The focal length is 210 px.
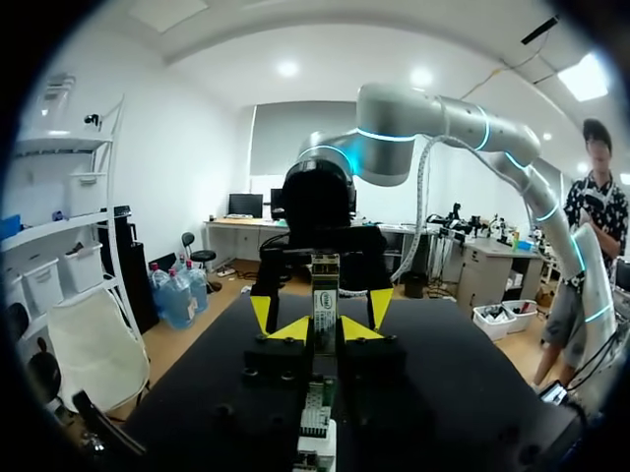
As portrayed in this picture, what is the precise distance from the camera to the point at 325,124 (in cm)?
270.4

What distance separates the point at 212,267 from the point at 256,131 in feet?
7.291

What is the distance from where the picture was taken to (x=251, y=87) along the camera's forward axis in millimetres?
2091

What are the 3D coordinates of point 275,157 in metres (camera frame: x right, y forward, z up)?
(-0.750, 2.917, 1.259)

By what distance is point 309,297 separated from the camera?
60.6 cm

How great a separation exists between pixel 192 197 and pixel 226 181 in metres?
0.821

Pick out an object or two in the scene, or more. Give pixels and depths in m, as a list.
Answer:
- module (325, 295): 0.107 m

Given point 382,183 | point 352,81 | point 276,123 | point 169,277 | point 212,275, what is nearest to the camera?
point 382,183

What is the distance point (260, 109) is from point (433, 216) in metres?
3.048

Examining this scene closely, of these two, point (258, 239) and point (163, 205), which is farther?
point (258, 239)

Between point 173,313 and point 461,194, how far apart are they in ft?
12.449

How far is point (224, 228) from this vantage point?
295.3 centimetres

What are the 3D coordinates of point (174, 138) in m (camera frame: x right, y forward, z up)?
(-1.686, 1.664, 1.153)

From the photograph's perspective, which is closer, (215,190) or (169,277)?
(169,277)

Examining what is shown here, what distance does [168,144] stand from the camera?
5.267 ft

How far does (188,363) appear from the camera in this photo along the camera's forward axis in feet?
0.897

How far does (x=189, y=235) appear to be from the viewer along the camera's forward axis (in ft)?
6.627

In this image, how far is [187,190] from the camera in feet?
6.815
